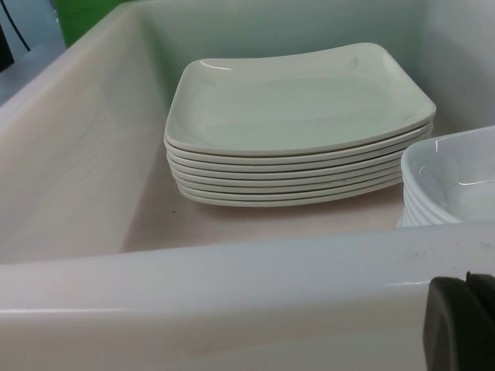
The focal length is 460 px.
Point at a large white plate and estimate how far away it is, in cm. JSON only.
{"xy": [326, 101], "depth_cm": 48.1}
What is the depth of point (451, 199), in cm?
27.8
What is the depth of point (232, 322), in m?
0.138
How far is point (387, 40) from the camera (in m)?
0.576
